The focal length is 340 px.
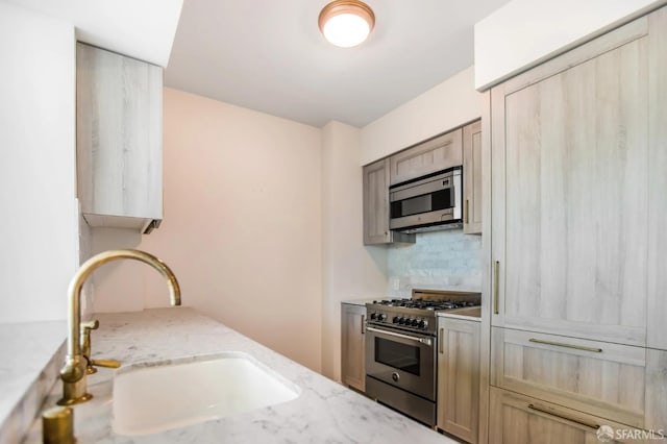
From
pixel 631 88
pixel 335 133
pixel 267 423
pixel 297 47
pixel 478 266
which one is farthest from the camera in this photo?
pixel 335 133

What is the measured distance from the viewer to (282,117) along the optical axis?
3.27 metres

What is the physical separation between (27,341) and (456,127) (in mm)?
2586

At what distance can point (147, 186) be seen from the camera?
1.79 meters

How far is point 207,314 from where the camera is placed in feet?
9.15

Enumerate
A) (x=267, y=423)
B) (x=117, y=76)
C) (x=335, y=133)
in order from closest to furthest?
(x=267, y=423) < (x=117, y=76) < (x=335, y=133)

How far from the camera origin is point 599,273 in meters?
1.50

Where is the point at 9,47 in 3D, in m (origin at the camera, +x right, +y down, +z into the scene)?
(-1.27, -0.69, 1.35)

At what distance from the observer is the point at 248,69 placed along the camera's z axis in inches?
96.6

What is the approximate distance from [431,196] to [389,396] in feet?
5.13

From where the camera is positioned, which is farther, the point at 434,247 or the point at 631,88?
the point at 434,247

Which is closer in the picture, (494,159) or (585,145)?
(585,145)

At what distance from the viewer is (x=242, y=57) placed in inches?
91.0

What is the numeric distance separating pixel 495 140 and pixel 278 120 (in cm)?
203

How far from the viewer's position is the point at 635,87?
1429mm

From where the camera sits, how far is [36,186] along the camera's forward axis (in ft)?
4.52

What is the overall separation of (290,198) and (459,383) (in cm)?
207

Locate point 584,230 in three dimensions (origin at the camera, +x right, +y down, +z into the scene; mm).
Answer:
(1135, 40, 1558)

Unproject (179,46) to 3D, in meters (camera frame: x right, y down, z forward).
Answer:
(-0.98, -1.12, 2.19)

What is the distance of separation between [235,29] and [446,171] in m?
1.74

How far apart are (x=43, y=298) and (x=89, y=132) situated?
781mm

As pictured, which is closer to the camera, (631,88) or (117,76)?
(631,88)

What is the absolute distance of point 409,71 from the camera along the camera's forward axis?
2469 millimetres
